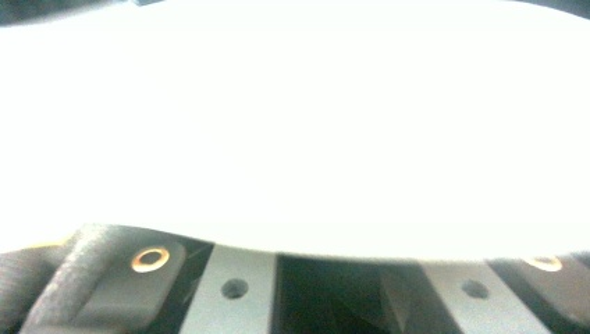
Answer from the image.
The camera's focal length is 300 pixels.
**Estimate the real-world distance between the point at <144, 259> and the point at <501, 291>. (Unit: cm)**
about 6.8 centimetres

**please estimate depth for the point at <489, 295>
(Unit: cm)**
about 5.3 centimetres

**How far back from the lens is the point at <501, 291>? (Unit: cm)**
about 5.3 centimetres

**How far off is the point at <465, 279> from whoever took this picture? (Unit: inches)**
about 2.2 inches

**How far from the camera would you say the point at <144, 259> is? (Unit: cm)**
about 6.1 centimetres

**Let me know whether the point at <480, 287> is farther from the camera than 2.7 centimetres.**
yes

